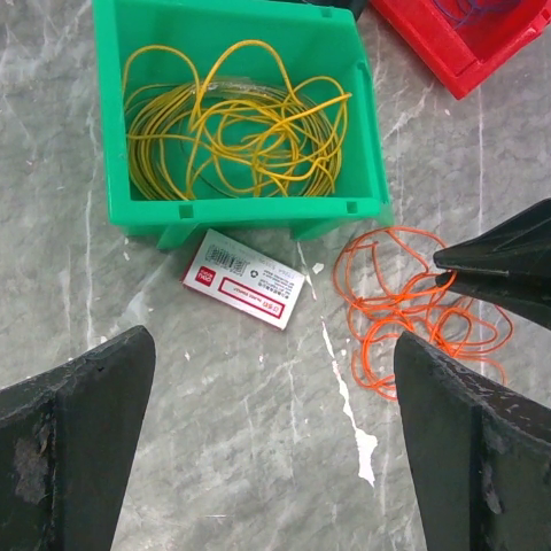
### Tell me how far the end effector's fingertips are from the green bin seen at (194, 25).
196 mm

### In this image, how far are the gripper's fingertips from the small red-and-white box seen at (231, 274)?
158 mm

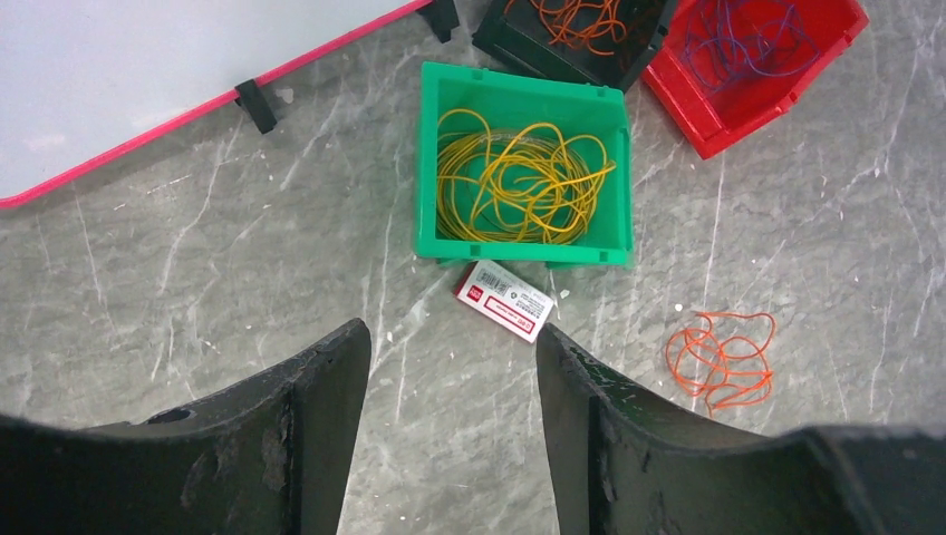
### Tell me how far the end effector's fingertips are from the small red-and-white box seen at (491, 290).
212 mm

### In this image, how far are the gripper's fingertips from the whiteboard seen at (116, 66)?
270 mm

